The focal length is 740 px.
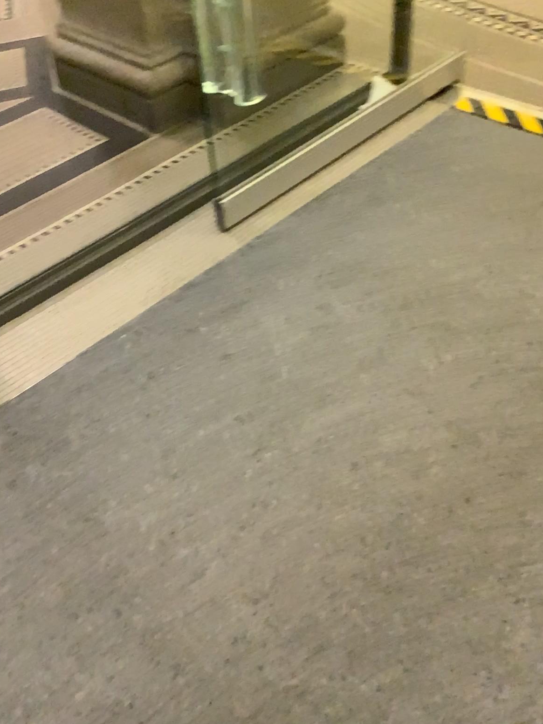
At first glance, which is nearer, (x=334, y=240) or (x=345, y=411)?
(x=345, y=411)

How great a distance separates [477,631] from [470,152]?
1731mm

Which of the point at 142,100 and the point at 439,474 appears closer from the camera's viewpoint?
the point at 439,474

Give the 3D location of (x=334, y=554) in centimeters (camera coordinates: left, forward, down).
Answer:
(-13, 150, 38)

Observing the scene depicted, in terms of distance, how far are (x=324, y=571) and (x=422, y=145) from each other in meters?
1.71

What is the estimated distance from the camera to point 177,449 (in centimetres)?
172

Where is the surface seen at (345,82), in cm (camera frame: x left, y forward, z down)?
(-31, 302, -116)

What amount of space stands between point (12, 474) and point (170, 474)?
37cm

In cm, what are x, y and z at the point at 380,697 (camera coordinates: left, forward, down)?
(-19, 130, 58)

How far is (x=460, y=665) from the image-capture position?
133cm

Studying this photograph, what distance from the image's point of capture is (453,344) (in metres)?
1.90

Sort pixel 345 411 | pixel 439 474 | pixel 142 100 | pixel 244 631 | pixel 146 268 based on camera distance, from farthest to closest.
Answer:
pixel 142 100 → pixel 146 268 → pixel 345 411 → pixel 439 474 → pixel 244 631

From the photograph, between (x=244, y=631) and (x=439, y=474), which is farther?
(x=439, y=474)

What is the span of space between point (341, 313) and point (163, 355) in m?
0.49

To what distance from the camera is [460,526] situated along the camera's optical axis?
1528 mm

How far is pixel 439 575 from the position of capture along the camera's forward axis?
146cm

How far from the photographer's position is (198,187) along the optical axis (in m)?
2.53

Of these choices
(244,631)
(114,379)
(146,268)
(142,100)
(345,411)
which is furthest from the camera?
(142,100)

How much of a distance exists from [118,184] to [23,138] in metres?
0.53

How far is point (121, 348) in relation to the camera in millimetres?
1977

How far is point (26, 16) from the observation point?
3924 mm

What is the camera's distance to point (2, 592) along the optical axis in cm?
149

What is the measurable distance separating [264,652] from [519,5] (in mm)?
3314
